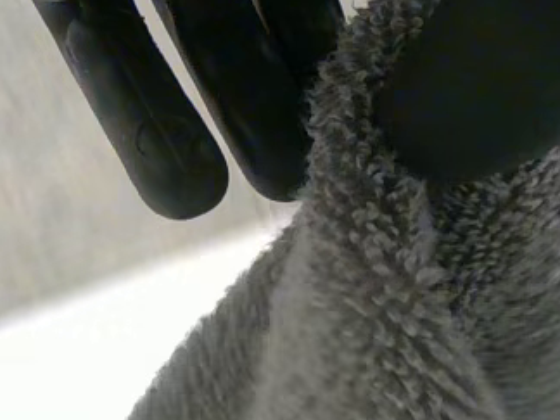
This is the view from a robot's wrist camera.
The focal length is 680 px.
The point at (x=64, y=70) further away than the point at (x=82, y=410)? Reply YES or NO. YES
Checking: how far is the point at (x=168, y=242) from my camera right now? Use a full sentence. The distance from the camera to the point at (x=168, y=242) is 76.3 cm.
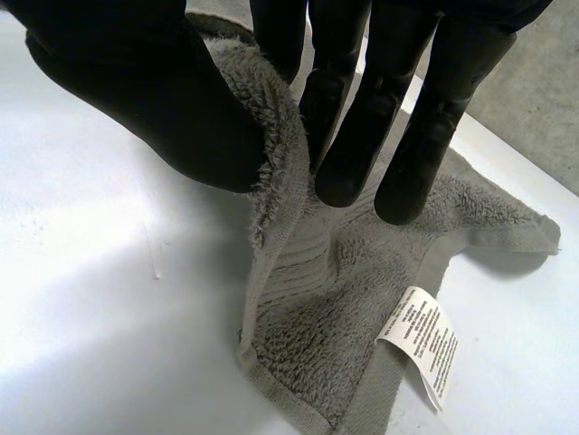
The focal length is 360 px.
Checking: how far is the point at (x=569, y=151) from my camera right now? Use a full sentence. The distance from the camera to the point at (x=569, y=151) is 52.8 cm.
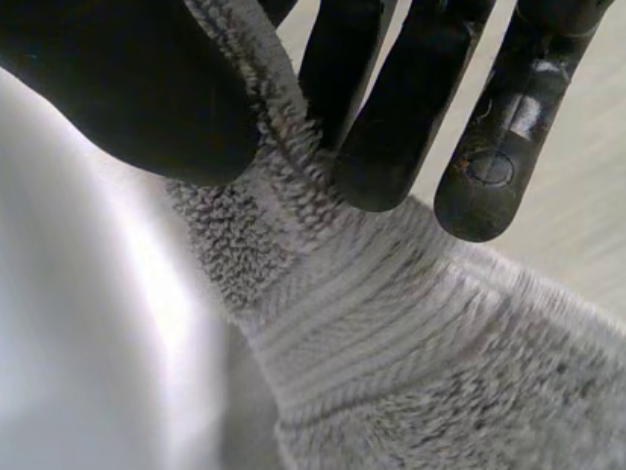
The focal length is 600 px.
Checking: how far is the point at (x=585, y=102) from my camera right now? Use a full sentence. The distance from the camera to the point at (x=585, y=102) is 54.3 cm.
